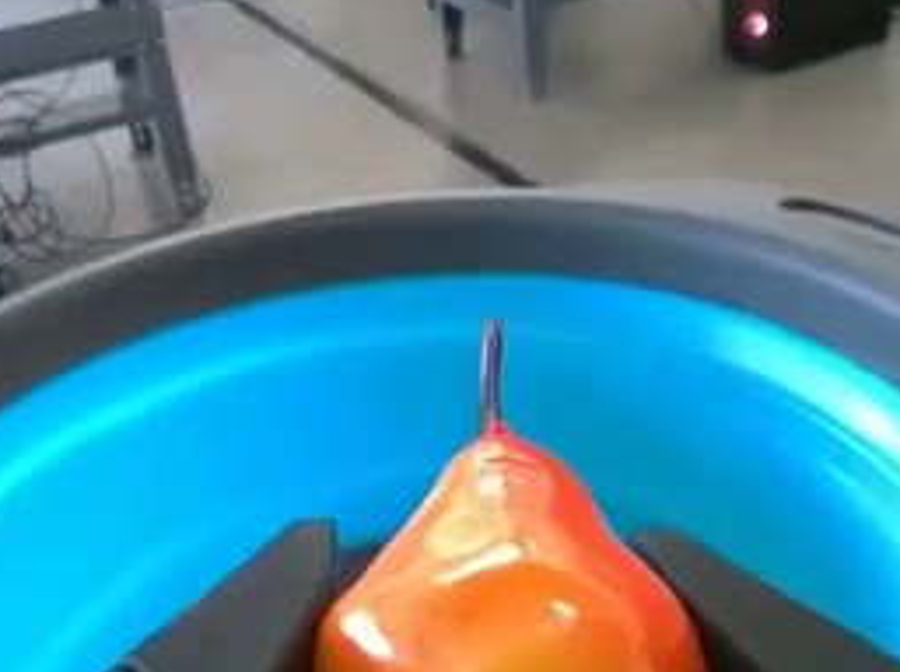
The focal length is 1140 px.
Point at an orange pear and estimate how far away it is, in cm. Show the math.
Location: (513, 649)
Edge pixels: (341, 591), (674, 591)
Size in pixels = 674 - 341 = 333 px
Actual size ≈ 2.6 cm
Distance from the camera = focal length * actual size / size in pixels = 1140 * 2.6 / 333 = 8.9 cm
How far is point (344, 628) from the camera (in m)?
0.090
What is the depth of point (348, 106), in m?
3.756
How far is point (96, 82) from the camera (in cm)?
333.5
